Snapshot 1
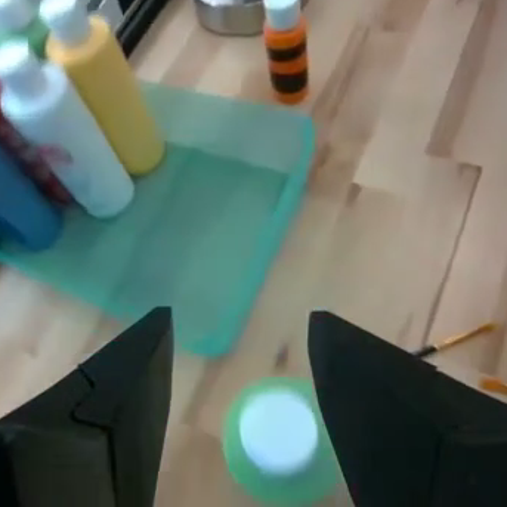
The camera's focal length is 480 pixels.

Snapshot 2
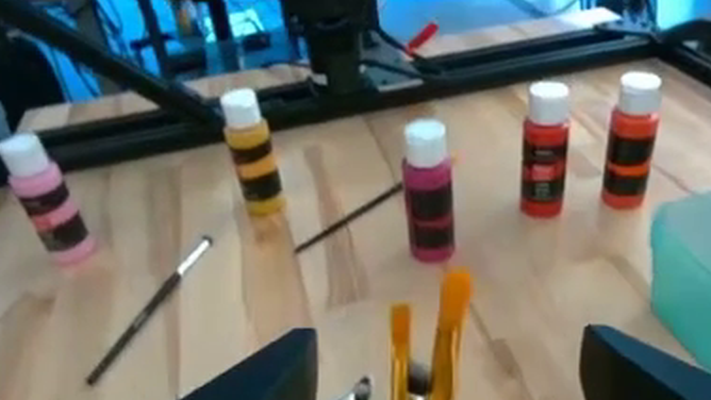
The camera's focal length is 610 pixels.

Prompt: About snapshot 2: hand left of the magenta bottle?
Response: No.

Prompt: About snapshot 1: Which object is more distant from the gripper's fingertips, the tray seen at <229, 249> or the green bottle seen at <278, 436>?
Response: The tray.

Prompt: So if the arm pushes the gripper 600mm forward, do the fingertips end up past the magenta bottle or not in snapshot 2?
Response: Yes.

